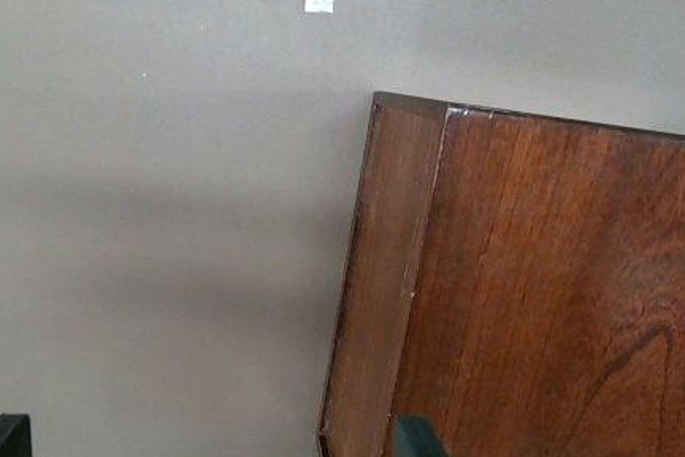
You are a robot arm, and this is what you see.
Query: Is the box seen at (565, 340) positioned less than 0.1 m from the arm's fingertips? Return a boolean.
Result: False
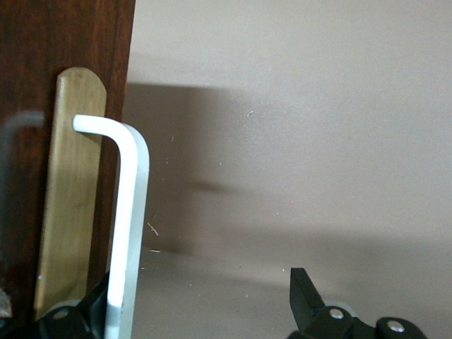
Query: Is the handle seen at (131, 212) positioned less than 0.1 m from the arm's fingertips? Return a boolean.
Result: True
